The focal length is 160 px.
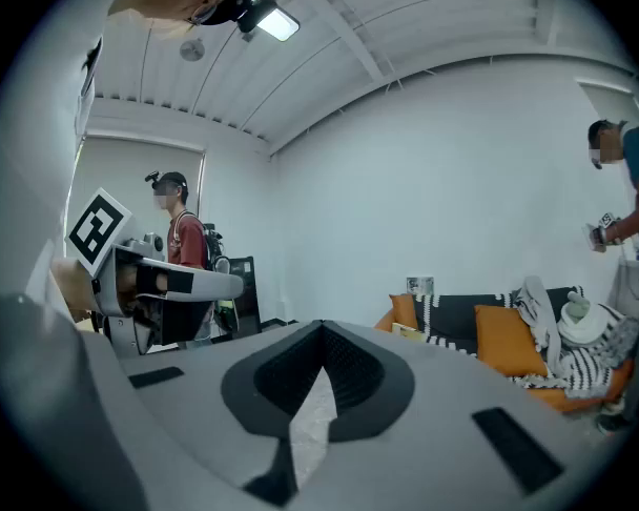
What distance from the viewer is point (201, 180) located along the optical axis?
67.61 inches

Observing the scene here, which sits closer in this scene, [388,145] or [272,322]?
[388,145]

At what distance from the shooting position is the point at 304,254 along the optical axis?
6.782 feet

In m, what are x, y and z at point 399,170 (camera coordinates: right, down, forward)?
(0.716, -0.746, 1.212)

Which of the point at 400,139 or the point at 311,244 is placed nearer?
the point at 400,139

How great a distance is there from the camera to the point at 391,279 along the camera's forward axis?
1322mm

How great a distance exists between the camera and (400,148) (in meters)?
1.181

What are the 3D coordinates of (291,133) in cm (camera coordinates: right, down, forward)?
(-42.1, -181.8, 197.5)

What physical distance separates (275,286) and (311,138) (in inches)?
90.70

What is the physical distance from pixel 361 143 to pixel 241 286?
1866 mm

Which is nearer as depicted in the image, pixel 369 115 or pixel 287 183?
pixel 369 115

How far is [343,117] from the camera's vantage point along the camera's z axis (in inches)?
62.05

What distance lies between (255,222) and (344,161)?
1.518 meters

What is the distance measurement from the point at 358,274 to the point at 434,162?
4.001 feet

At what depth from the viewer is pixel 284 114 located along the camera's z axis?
1.775 m

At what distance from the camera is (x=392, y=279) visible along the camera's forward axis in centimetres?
131.5

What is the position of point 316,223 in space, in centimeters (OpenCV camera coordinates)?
(-3.2, -39.1, 190.5)

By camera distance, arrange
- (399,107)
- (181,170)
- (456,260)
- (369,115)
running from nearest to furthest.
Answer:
1. (456,260)
2. (399,107)
3. (369,115)
4. (181,170)

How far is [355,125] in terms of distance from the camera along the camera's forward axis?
1469 millimetres

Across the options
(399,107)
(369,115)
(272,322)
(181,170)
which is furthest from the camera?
(272,322)

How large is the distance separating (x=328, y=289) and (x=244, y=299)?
0.989 m

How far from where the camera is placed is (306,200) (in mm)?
2020

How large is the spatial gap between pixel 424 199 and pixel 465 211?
33.5cm
